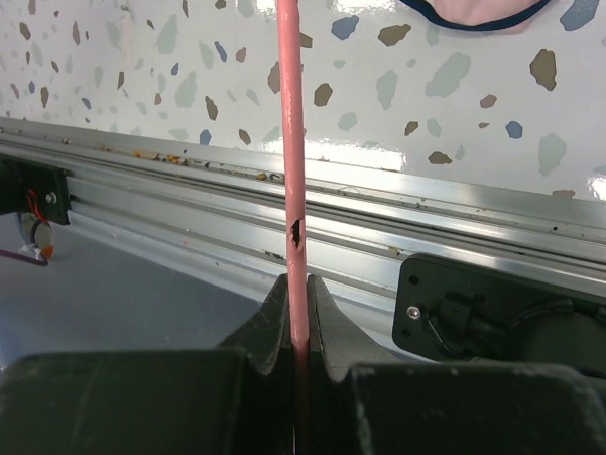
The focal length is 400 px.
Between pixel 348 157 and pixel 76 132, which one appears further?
pixel 76 132

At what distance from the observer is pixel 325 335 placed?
0.087 metres

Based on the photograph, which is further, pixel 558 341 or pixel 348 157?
pixel 348 157

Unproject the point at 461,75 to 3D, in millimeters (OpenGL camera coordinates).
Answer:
(87, 83, -217)

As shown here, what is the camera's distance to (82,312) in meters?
0.538

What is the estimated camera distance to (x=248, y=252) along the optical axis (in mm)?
340

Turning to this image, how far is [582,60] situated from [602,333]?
13.2 centimetres

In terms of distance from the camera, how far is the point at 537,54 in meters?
0.196

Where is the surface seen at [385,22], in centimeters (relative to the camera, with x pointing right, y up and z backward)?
(4.8, 11.9, -23.0)

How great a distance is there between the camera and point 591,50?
185 mm

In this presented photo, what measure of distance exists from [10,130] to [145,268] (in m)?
0.285

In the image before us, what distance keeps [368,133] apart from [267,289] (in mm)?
157

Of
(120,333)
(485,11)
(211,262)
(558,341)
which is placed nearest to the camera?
(558,341)

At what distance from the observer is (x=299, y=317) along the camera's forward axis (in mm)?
89

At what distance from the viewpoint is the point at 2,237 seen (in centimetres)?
62.0

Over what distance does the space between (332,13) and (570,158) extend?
6.28 inches

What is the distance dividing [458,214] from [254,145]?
156mm

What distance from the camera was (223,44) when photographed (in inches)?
11.62

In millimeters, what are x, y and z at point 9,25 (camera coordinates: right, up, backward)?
(-324, 223, -440)

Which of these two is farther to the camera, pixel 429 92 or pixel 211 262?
pixel 211 262

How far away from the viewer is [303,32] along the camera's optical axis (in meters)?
0.259

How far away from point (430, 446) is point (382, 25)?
0.246 metres

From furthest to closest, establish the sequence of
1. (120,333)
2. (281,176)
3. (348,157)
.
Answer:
(120,333) → (281,176) → (348,157)
